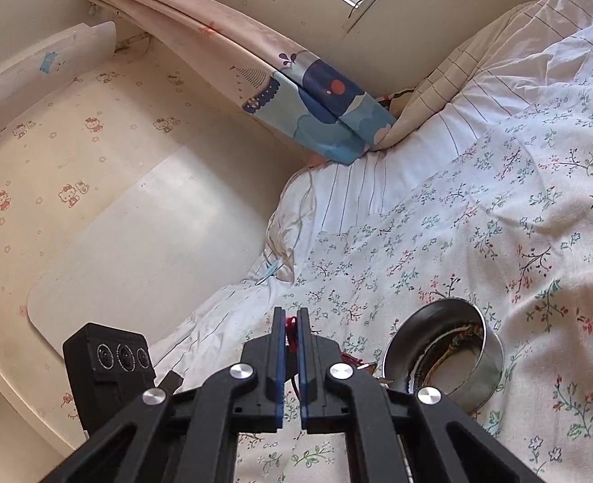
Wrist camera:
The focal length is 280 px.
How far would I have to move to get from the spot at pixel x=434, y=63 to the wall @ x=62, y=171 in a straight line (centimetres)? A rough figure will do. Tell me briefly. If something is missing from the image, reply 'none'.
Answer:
144 cm
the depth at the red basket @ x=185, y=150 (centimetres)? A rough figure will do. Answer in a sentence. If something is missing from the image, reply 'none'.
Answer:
none
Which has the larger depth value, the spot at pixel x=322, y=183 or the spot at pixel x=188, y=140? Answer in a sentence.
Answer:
It's the spot at pixel x=188, y=140.
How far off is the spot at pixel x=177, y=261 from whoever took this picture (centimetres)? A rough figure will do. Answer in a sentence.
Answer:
It's about 90 cm away.
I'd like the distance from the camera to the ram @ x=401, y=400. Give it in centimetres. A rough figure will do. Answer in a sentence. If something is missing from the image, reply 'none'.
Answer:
none
